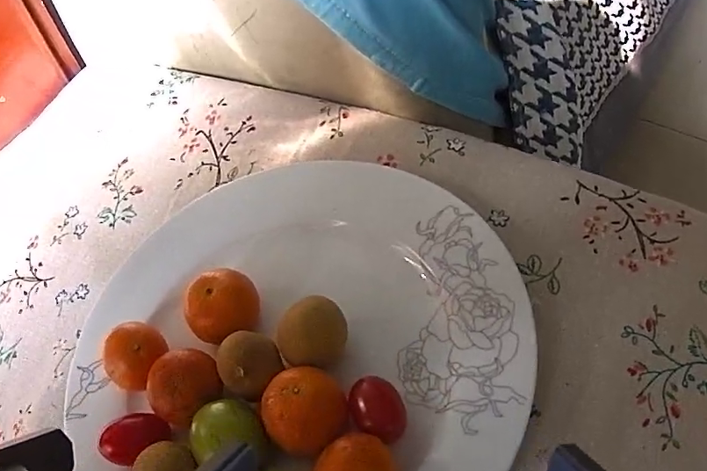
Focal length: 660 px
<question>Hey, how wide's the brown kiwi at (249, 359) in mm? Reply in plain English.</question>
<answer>The true width of the brown kiwi at (249, 359) is 24mm.</answer>
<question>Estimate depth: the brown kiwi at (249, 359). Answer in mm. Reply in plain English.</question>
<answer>The brown kiwi at (249, 359) appears at a camera distance of 242mm.</answer>
